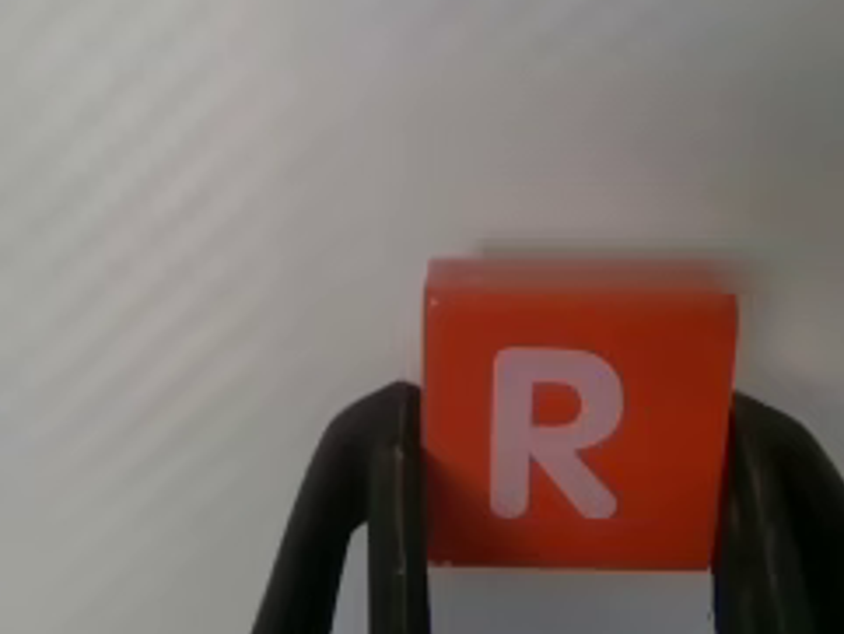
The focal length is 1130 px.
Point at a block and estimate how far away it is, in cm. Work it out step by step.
Location: (572, 348)
Edge pixels: (425, 415), (726, 415)
Span in pixels = 726 − 425 = 301 px
Real span ≈ 2.9 cm
Depth = focal length × real span / span in pixels = 1130 × 2.9 / 301 = 10.9 cm
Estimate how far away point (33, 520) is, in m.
0.144
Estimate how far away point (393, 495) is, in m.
0.105
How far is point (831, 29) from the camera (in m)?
0.120
